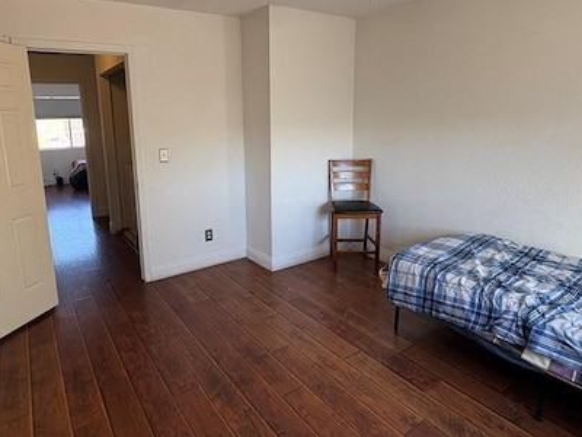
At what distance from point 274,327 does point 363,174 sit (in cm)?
187

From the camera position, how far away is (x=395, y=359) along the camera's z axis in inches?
96.2

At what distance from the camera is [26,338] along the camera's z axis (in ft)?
7.98

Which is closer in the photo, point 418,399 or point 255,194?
point 418,399

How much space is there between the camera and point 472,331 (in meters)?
2.24

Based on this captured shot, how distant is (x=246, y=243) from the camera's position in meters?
3.92

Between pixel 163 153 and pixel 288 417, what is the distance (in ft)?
7.35

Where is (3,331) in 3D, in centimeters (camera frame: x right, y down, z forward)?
(-193, 75, 238)

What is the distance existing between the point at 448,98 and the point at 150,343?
2891 mm

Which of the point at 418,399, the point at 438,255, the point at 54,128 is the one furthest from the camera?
the point at 54,128

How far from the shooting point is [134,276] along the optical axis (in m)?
3.45

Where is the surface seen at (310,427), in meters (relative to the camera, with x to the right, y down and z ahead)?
(0.07, 0.97, 1.91)

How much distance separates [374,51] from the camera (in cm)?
357

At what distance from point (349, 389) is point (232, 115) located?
8.09 feet

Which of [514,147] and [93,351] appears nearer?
[93,351]

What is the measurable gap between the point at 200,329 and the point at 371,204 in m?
2.05

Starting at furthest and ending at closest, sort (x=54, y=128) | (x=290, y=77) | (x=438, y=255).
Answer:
(x=54, y=128) → (x=290, y=77) → (x=438, y=255)

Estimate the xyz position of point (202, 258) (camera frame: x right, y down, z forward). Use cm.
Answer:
(-88, 37, 365)

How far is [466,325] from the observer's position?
2.26 metres

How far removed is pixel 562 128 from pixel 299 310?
2118 millimetres

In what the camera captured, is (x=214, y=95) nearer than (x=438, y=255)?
No

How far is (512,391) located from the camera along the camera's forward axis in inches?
87.7

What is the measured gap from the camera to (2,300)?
2354mm
